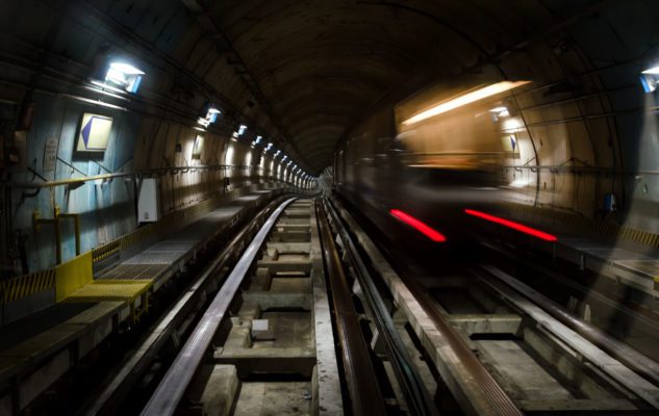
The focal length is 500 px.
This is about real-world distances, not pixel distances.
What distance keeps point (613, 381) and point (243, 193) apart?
19.2 metres

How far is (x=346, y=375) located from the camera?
4.89 m

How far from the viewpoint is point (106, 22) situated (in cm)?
615

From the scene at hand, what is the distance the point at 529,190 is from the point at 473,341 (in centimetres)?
862

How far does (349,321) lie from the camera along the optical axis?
6.43 meters

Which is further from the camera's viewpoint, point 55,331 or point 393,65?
point 393,65

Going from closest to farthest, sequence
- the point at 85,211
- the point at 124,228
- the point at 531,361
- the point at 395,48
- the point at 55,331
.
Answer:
the point at 55,331 → the point at 531,361 → the point at 85,211 → the point at 124,228 → the point at 395,48

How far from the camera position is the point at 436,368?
5191 mm

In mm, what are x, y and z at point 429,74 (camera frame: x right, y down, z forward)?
(1684, -2254, 8492)

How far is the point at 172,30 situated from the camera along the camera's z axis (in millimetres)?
8125

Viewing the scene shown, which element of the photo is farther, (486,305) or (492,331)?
(486,305)

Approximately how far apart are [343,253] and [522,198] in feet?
19.4

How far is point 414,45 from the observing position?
1265cm

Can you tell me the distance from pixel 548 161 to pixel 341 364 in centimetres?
985

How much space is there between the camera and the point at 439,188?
7586 mm

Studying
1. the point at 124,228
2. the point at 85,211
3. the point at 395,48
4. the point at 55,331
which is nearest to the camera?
the point at 55,331

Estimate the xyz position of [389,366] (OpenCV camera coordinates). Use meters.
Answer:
(0.68, 1.79, 5.70)

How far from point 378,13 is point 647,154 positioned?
617 centimetres

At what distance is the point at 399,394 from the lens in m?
4.96

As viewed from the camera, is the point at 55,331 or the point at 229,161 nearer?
the point at 55,331

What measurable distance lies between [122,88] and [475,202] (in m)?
5.53

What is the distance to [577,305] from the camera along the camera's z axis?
26.2ft

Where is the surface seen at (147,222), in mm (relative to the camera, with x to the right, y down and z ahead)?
(-3377, 261, 9344)
